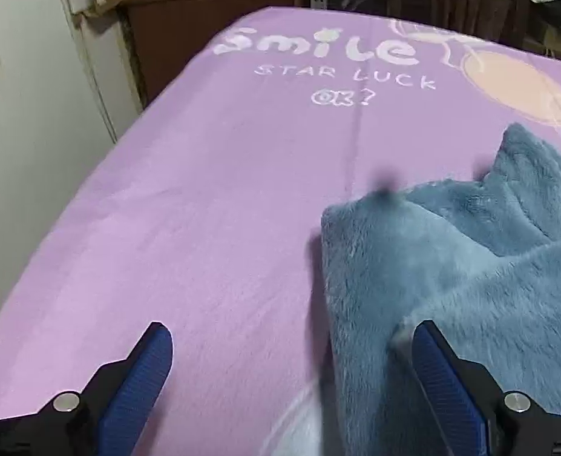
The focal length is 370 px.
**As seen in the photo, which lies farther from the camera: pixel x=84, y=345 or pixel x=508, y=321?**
Pixel x=84, y=345.

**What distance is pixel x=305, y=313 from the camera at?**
Approximately 7.3 inches.

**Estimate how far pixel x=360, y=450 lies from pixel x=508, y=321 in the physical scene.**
Approximately 2.9 inches.

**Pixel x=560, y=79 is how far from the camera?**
Approximately 14.3 inches.

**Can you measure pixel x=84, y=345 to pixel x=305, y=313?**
Approximately 4.8 inches.

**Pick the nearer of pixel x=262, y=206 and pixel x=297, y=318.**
Pixel x=297, y=318.

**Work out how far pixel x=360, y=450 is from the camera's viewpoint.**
Approximately 4.3 inches.

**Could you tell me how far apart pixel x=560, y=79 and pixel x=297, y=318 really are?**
Approximately 18.6 inches.

